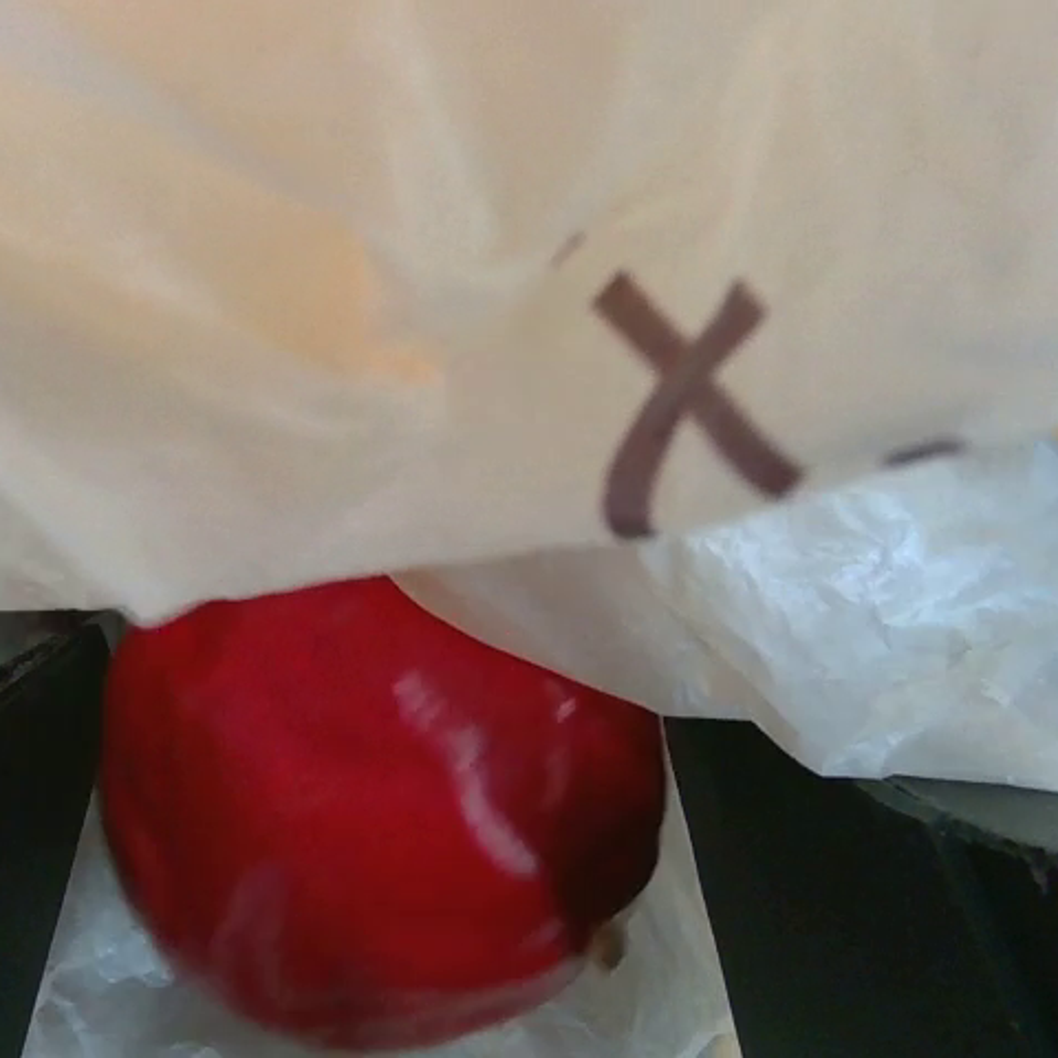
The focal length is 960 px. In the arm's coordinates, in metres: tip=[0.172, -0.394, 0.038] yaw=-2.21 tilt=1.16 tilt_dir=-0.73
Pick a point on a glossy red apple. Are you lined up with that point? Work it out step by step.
Glossy red apple: pixel (384, 805)
Going straight down, the gripper lands at: (384, 650)
Offset right in the image ~ -0.008 m
Offset up in the image ~ -0.023 m
Image right, in the arm's axes = (cos(yaw), sin(yaw)) = (cos(-2.21), sin(-2.21)) = (-0.597, -0.803)
Image up, in the arm's axes = (-sin(yaw), cos(yaw)) = (0.803, -0.597)
Move = offset right * image right + offset up * image up = -0.008 * (-0.597, -0.803) + (-0.023) * (0.803, -0.597) = (-0.014, 0.020) m
Target = tip + move = (0.172, -0.394) + (-0.014, 0.020) = (0.158, -0.374) m
Length of the move = sqrt((-0.014)**2 + 0.020**2) = 0.024 m
Lined up (within 0.02 m)? 0.024 >= 0.02, so no
